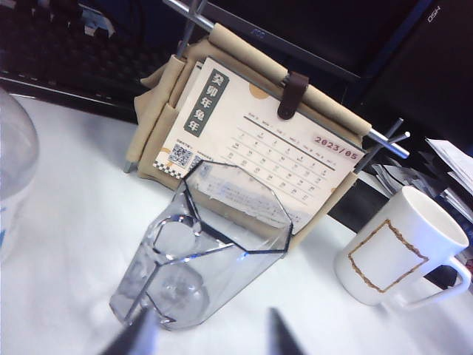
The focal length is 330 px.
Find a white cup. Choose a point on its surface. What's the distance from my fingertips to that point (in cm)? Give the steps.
Where the fingertips would meet: at (209, 313), depth: about 9.5 cm
White cup: at (392, 252), depth: about 34.8 cm
Ahead = object depth - fingertip depth = 34.8 - 9.5 = 25.3 cm
Right of the fingertips: about 16.4 cm
Down from the fingertips: about 3.9 cm
Total distance = sqrt(ahead^2 + right^2 + down^2) = sqrt(25.3^2 + 16.4^2 + 3.9^2) = 30.4 cm
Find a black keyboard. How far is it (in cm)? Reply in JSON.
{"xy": [66, 66], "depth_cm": 36.2}
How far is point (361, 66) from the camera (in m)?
0.69
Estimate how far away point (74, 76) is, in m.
0.36
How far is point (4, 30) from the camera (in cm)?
34.6
